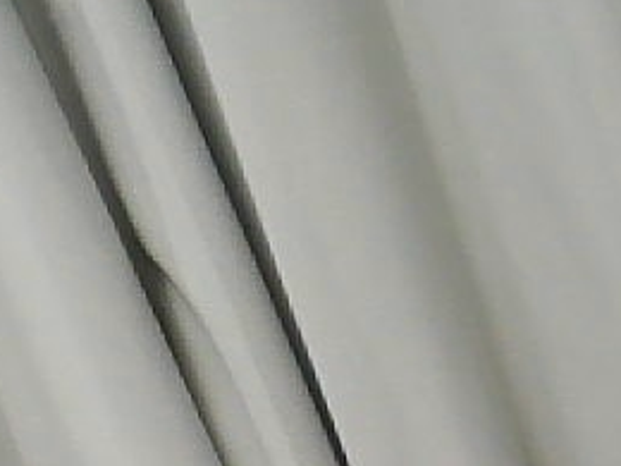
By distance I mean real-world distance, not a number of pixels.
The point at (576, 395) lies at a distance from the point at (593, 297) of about 6 cm.
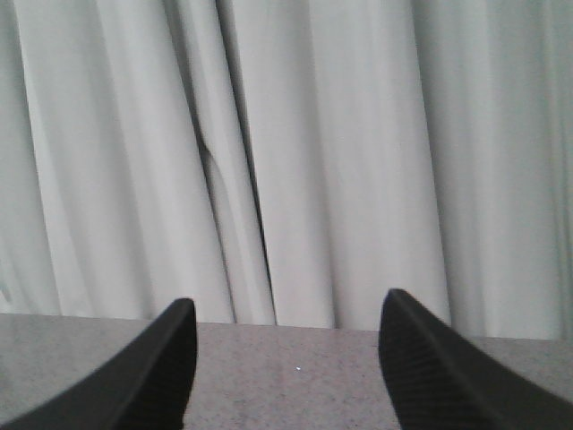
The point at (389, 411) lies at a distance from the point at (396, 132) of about 34 cm.
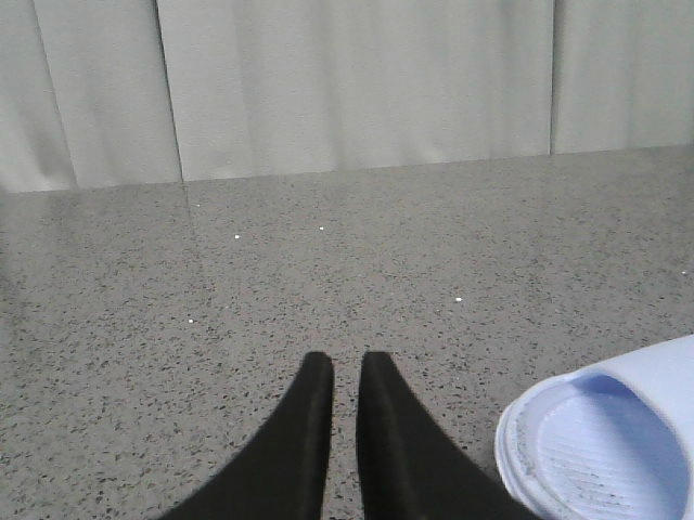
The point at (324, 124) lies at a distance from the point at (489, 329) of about 37 cm.
